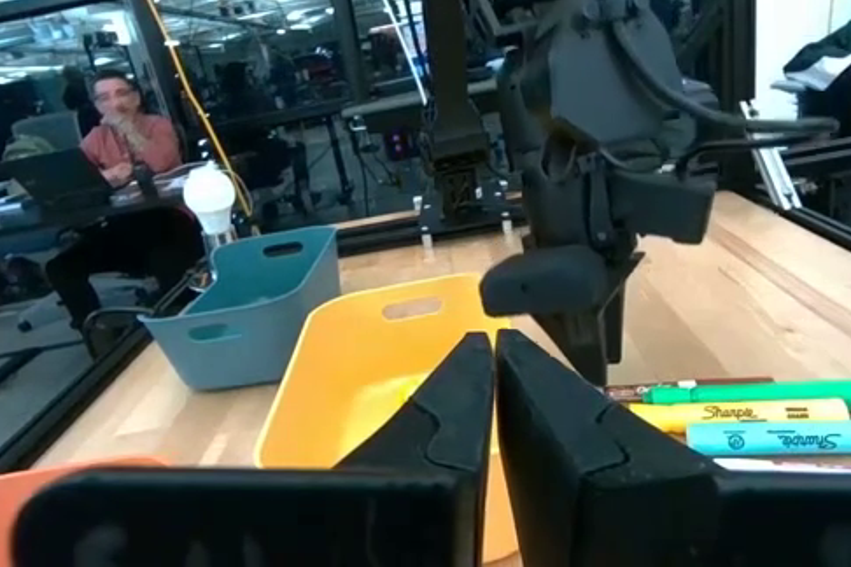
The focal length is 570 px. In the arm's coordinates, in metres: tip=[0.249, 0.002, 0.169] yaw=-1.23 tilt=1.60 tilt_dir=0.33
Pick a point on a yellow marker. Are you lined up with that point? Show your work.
Yellow marker: at (711, 412)
Going straight down, the gripper lands: below the image
Gap right in the image ≈ 0.122 m
Gap up in the image ≈ 0.189 m
Image right, in the arm's axes = (cos(yaw), sin(yaw)) = (cos(-1.23), sin(-1.23)) = (0.334, -0.942)
Image up, in the arm's axes = (-sin(yaw), cos(yaw)) = (0.942, 0.334)
Move = gap right × image right + gap up × image up = 0.122 × (0.334, -0.942) + 0.189 × (0.942, 0.334) = (0.219, -0.052) m
Target = tip + move = (0.249, 0.002) + (0.219, -0.052) = (0.468, -0.050) m
Length of the move = √(0.219² + (-0.052)²) = 0.225 m
Lined up (within 0.02 m)? 0.225 ≥ 0.02, so no
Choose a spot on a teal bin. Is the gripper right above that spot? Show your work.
Teal bin: at (230, 340)
Going straight down, the gripper lands: below the image
Gap right in the image ≈ -0.208 m
Gap up in the image ≈ 0.319 m
Image right, in the arm's axes = (cos(yaw), sin(yaw)) = (cos(-1.23), sin(-1.23)) = (0.334, -0.942)
Image up, in the arm's axes = (-sin(yaw), cos(yaw)) = (0.942, 0.334)
Move = gap right × image right + gap up × image up = -0.208 × (0.334, -0.942) + 0.319 × (0.942, 0.334) = (0.231, 0.302) m
Target = tip + move = (0.249, 0.002) + (0.231, 0.302) = (0.480, 0.304) m
Length of the move = √(0.231² + 0.302²) = 0.380 m
Lined up (within 0.02 m)? 0.380 ≥ 0.02, so no
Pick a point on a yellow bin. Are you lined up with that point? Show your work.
Yellow bin: at (380, 333)
Going straight down, the gripper lands: below the image
Gap right in the image ≈ -0.082 m
Gap up in the image ≈ 0.301 m
Image right, in the arm's axes = (cos(yaw), sin(yaw)) = (cos(-1.23), sin(-1.23)) = (0.334, -0.942)
Image up, in the arm's axes = (-sin(yaw), cos(yaw)) = (0.942, 0.334)
Move = gap right × image right + gap up × image up = -0.082 × (0.334, -0.942) + 0.301 × (0.942, 0.334) = (0.256, 0.178) m
Target = tip + move = (0.249, 0.002) + (0.256, 0.178) = (0.505, 0.180) m
Length of the move = √(0.256² + 0.178²) = 0.312 m
Lined up (within 0.02 m)? 0.312 ≥ 0.02, so no
